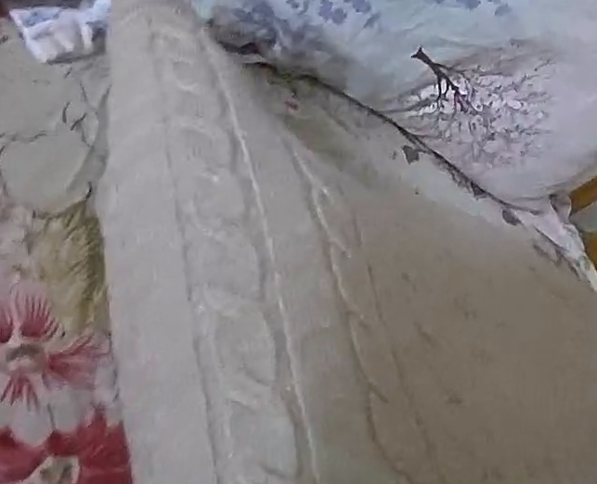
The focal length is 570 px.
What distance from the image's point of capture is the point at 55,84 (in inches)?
7.07

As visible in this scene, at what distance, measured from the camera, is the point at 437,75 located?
0.316 meters

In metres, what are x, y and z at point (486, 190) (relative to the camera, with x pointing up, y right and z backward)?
(0.044, 0.144, -0.428)

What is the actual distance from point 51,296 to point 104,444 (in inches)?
1.62

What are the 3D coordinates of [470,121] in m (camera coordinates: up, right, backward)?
(0.080, 0.108, -0.349)

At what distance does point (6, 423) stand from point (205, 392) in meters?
0.049

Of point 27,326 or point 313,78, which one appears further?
point 313,78

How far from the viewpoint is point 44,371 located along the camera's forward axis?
125 mm

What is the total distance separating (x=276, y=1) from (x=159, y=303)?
0.185 metres

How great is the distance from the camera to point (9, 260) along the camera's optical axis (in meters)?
0.135

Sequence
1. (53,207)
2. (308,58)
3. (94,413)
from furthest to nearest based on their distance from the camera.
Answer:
(308,58) > (53,207) > (94,413)

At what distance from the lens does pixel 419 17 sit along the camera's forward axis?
0.916 ft

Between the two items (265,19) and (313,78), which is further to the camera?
(313,78)

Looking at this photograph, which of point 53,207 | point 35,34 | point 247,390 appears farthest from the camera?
point 35,34

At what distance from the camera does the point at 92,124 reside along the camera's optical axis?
0.598ft

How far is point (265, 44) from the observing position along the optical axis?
27.6cm

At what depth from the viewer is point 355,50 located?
287mm

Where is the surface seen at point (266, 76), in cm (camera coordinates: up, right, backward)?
(8.8, -1.6, -29.1)

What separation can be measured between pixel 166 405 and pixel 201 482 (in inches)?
0.70

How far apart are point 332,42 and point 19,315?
21.0 centimetres

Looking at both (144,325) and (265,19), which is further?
(265,19)

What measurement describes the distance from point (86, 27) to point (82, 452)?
15.8cm

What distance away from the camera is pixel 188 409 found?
0.106m
